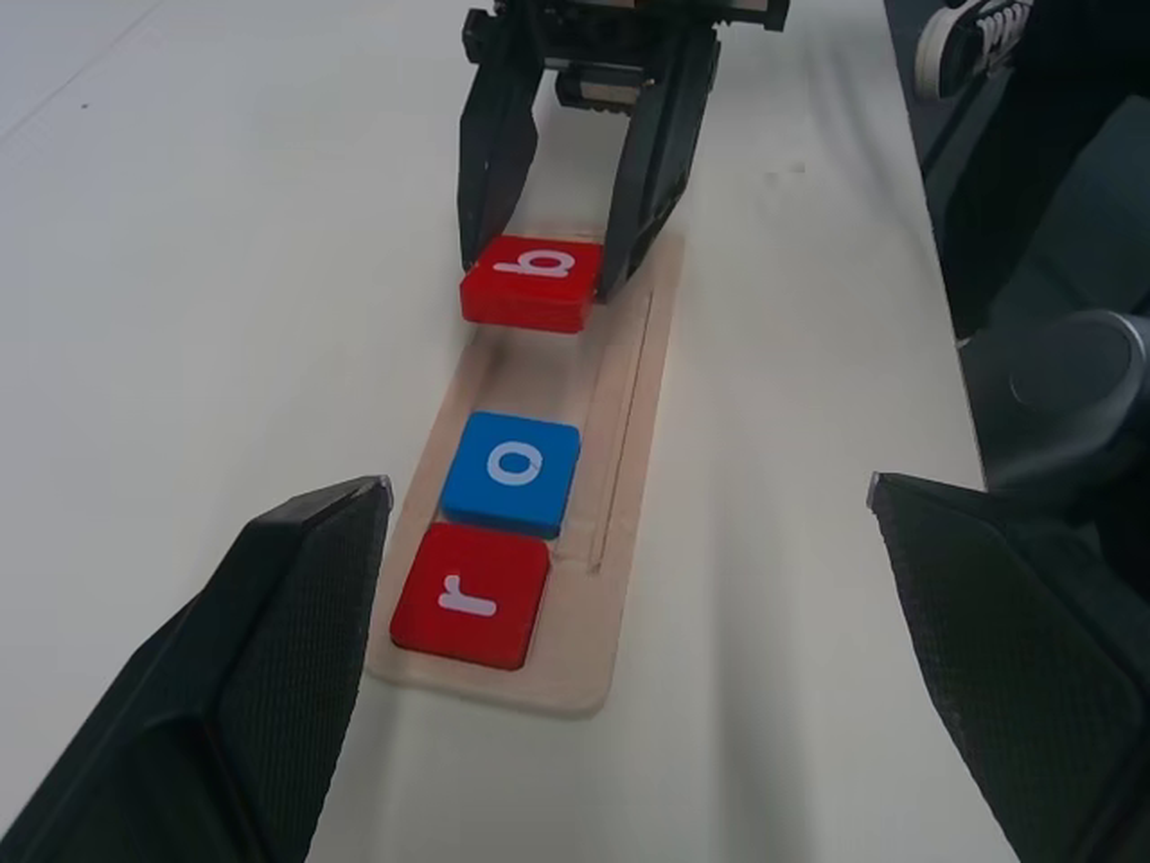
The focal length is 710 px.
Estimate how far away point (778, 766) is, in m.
0.147
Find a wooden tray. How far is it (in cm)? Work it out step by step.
Position in the image: (597, 378)
Opposite edges: (429, 443), (643, 480)
Span in the image = sqrt((643 - 429)^2 + (480 - 443)^2) = 217 px
Real span: about 5.9 cm
Distance = focal length * real span / span in the image = 710 * 5.9 / 217 = 19.3 cm
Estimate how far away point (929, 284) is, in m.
0.232
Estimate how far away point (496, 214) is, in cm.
19.2
